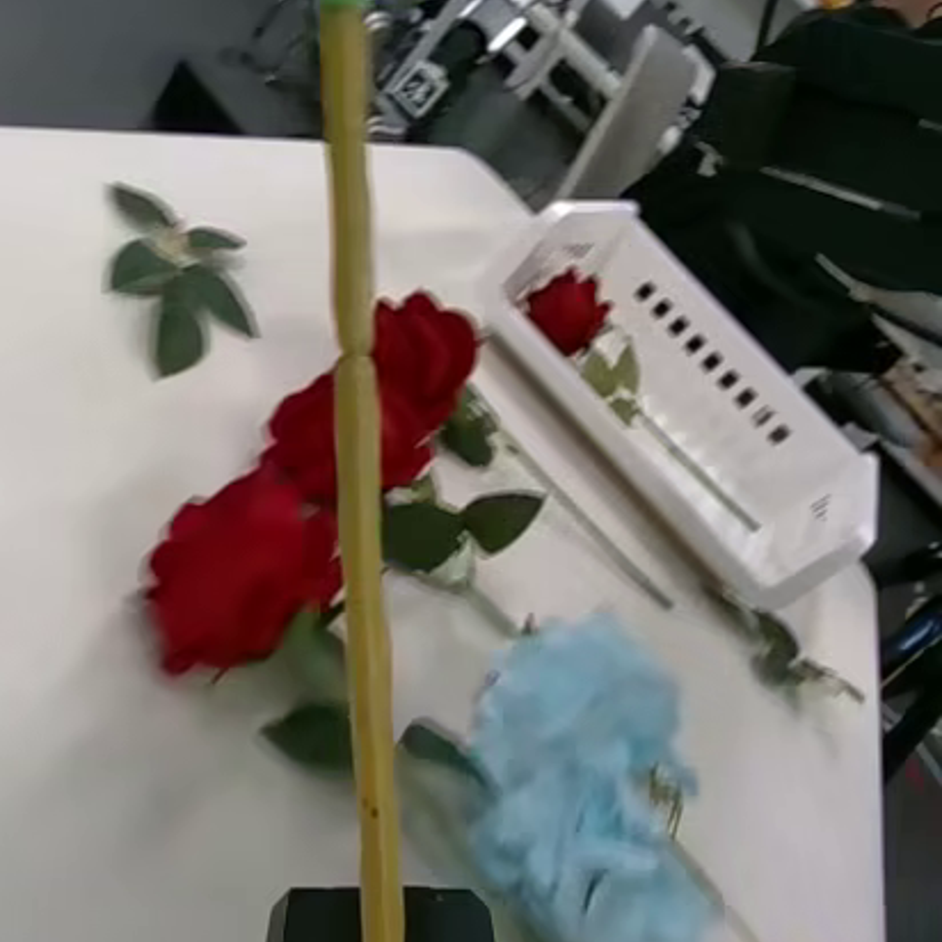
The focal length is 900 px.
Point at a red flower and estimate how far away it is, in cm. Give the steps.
Position in the image: (572, 307)
Endpoints: (545, 283), (597, 335)
Apparent size = √((597 − 545)² + (335 − 283)²) = 74 px
Physical size ≈ 6.6 cm
Depth = focal length × physical size / apparent size = 900 × 6.6 / 74 = 80.3 cm
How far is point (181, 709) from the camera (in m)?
0.346
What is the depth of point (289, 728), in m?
0.369
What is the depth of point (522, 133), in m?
4.782
